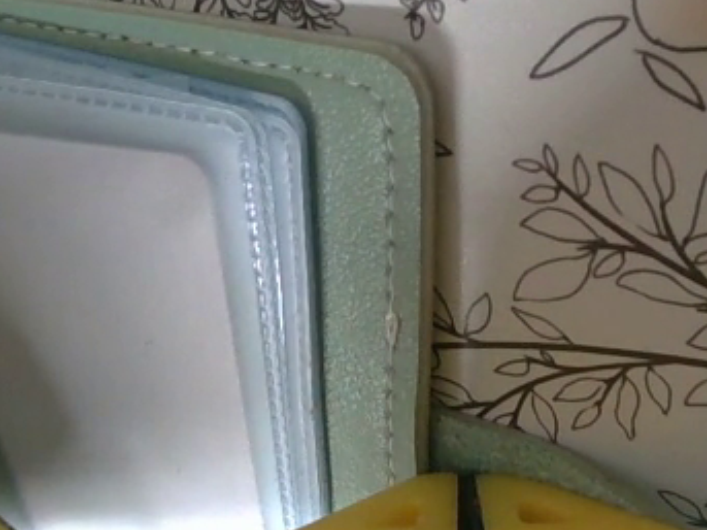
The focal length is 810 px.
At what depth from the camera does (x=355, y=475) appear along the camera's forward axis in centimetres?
9.6

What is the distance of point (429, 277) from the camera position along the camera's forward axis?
0.08m

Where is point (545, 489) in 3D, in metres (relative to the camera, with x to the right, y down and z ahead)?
(0.020, 0.023, 0.083)

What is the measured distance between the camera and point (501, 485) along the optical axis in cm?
8.5

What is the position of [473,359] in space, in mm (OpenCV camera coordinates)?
(13, 10, 85)

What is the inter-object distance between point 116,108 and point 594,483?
0.06 meters

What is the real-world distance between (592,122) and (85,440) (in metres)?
0.08

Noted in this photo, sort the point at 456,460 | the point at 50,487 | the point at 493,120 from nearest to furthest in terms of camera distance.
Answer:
1. the point at 493,120
2. the point at 456,460
3. the point at 50,487

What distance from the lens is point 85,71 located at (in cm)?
8.5

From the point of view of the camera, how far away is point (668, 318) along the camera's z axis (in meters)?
0.07

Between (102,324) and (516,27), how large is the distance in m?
0.06

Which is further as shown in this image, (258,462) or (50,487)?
(50,487)

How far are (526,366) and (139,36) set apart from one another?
52 millimetres

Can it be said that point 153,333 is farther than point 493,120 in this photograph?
Yes

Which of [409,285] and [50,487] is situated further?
[50,487]

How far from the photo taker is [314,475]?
3.84 inches

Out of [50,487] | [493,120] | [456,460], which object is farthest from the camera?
[50,487]

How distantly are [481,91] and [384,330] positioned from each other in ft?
0.09

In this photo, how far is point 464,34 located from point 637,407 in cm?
4.0

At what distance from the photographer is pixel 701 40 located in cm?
5.7

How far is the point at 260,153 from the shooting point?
79mm

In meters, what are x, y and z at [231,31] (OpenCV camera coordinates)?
(-0.011, -0.022, 0.078)

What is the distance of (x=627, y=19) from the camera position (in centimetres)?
6.0
